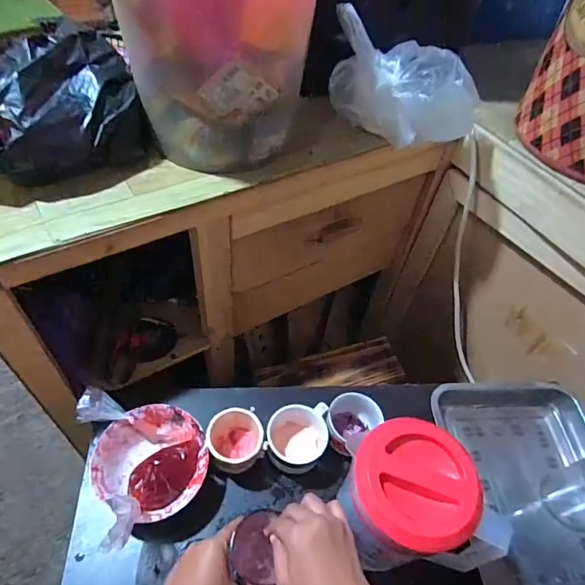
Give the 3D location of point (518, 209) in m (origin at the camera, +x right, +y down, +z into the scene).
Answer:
(0.376, -0.138, 0.745)

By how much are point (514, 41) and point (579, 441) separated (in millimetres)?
850

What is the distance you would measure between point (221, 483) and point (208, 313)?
0.28 metres

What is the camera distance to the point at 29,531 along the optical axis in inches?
48.14

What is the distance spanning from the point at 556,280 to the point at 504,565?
44.6cm

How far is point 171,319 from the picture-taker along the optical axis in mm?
812

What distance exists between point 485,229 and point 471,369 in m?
0.32

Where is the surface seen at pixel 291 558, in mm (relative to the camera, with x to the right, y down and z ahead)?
(-1, 253, 411)

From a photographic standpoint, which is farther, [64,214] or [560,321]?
[560,321]

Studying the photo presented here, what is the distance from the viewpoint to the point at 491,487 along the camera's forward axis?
2.221 feet

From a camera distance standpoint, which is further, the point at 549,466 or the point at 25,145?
the point at 549,466

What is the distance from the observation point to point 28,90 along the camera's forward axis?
51.7 centimetres

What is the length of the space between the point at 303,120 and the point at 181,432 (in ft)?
1.61

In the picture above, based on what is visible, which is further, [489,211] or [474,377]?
[474,377]

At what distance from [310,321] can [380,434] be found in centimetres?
59.3

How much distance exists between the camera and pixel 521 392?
2.579 ft

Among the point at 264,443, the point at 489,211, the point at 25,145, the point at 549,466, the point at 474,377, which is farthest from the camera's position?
the point at 474,377

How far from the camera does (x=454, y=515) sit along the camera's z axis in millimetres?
418

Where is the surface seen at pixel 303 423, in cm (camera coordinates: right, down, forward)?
(1.7, 20.5, 68.3)

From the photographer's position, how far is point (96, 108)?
0.55m

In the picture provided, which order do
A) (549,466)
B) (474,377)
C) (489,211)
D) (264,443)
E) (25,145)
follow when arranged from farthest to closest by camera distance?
(474,377) > (489,211) > (549,466) > (264,443) > (25,145)

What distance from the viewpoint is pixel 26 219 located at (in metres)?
0.53

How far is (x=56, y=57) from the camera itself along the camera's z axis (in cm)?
54.1
